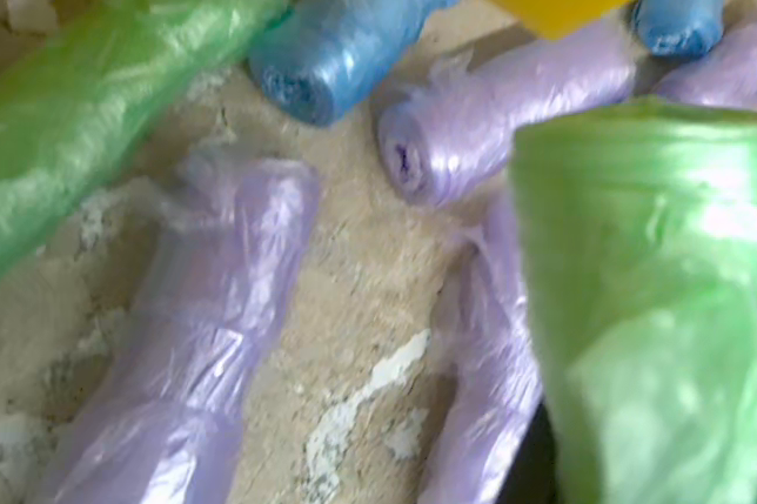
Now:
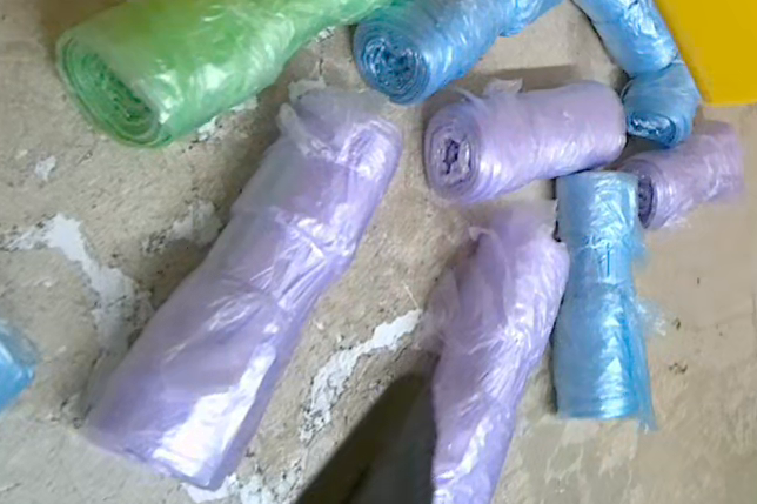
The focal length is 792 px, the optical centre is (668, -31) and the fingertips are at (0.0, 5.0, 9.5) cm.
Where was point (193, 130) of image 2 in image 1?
[43, 247]
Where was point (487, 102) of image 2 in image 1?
[428, 92]
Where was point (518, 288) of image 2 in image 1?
[516, 281]
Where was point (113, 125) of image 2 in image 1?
out of view
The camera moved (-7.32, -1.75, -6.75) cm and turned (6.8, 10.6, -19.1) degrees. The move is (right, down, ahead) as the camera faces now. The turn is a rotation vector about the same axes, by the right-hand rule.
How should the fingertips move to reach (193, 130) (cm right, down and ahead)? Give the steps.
Same point in image 1: (43, 247)
Lens distortion: small
Corrected for the turn = (43, 247) rotated by (-6.8, -10.6, 19.1) degrees = (-366, 118)
Parallax in x = -366 − 193 = -559 px
Pixels from centre = -366 − 668 = -1034 px
Depth = (focal length × move right − pixels from centre × move ahead) / parallax = (792 × (-7.32) − (-1034) × (-6.75)) / (-559) = (-5797.44 − 6979.5) / (-559) = -12776.94 / (-559) = 22.9 cm
Right of the camera ≈ -13.7 cm
Down from the camera ≈ 4.4 cm
From the fingertips = (right, down, depth) − fingertips = (-13.7, 4.4, 22.9) − (0.0, 5.0, 9.5) = (-13.7, -0.6, 13.4) cm
Between the fingers? no
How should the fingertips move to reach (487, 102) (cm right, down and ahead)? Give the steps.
Same point in image 1: (428, 92)
Lens distortion: small
Corrected for the turn = (428, 92) rotated by (-6.8, -10.6, 19.1) degrees = (204, 82)
Parallax in x = 204 − 487 = -283 px
Pixels from centre = 204 − 668 = -464 px
Depth = (focal length × move right − pixels from centre × move ahead) / parallax = (792 × (-7.32) − (-464) × (-6.75)) / (-283) = (-5797.44 − 3132) / (-283) = -8929.44 / (-283) = 31.6 cm
Right of the camera ≈ -7.2 cm
Down from the camera ≈ 5.0 cm
From the fingertips = (right, down, depth) − fingertips = (-7.2, 5.0, 31.6) − (0.0, 5.0, 9.5) = (-7.2, 0.0, 22.1) cm
Between the fingers? no
